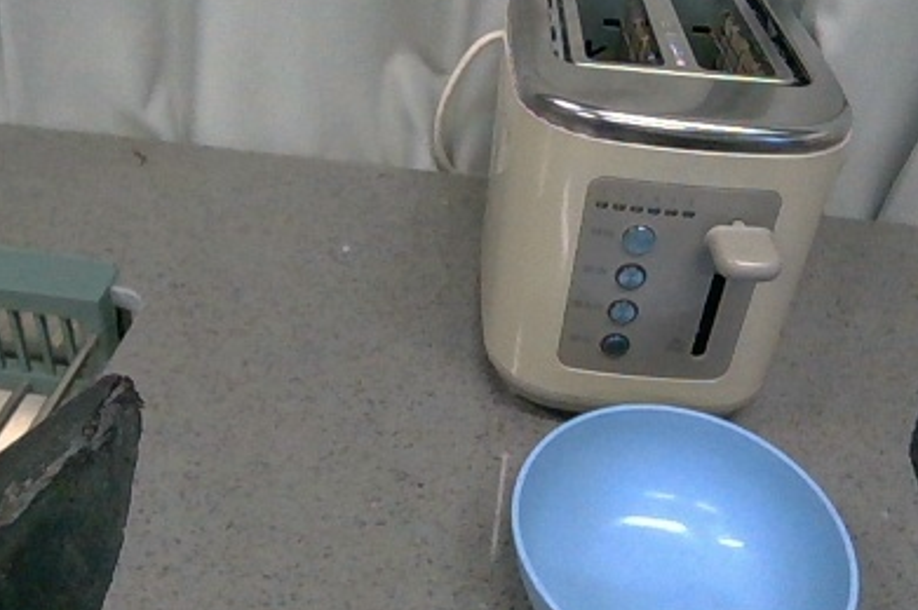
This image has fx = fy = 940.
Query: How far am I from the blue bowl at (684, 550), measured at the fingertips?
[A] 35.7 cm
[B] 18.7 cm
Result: [A] 35.7 cm
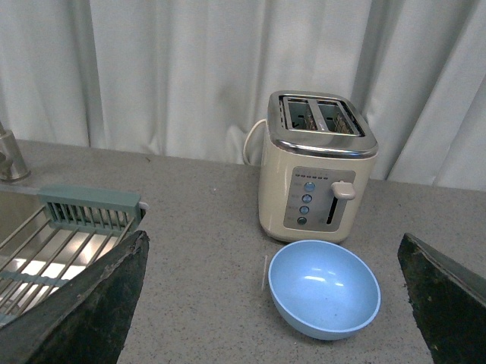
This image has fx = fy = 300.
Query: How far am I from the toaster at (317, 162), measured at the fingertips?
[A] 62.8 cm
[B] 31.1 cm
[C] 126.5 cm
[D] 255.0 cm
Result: [B] 31.1 cm
